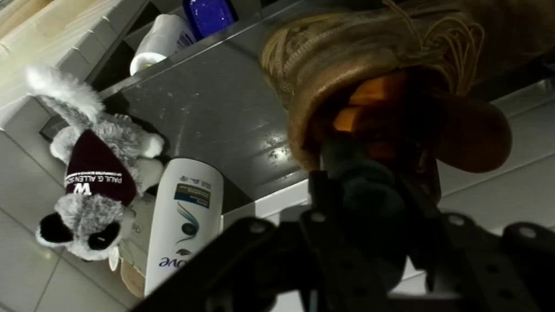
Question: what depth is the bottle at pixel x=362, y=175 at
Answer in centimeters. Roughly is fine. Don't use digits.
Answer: fifteen centimetres

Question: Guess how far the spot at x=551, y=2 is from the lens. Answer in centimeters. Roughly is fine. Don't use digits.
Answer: thirty-six centimetres

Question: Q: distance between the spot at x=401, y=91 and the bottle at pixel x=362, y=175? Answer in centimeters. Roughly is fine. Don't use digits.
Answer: fourteen centimetres

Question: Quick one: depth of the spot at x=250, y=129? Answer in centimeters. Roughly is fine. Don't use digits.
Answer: forty-seven centimetres

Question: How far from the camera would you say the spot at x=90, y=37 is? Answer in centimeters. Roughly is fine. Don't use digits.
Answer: sixty-four centimetres

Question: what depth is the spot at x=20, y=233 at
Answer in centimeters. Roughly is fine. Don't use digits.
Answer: thirty-eight centimetres

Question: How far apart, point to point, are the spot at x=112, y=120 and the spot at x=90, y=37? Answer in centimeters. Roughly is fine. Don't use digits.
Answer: thirty centimetres

